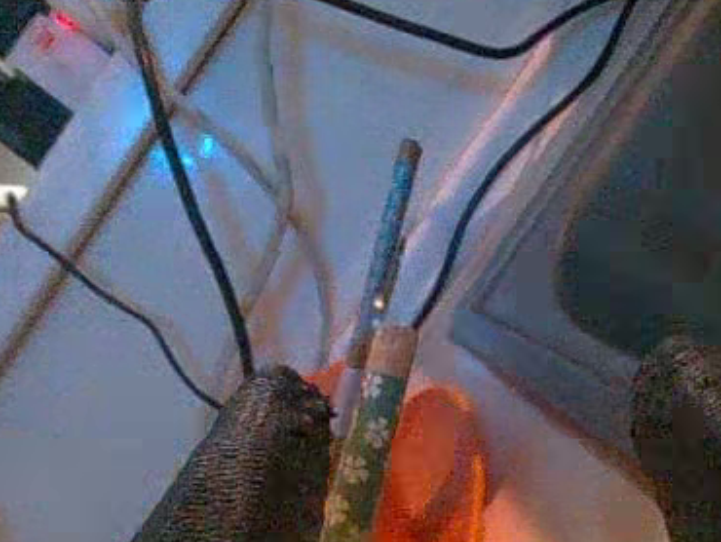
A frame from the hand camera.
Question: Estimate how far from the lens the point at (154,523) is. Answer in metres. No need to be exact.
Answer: Around 0.07 metres.

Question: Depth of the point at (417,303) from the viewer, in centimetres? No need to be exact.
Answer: 47 centimetres, roughly.

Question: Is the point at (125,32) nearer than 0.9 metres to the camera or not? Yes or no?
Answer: yes

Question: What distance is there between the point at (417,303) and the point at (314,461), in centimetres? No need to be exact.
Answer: 38 centimetres or so.

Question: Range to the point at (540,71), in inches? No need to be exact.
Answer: 18 inches, roughly.

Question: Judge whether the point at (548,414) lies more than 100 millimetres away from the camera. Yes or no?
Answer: yes

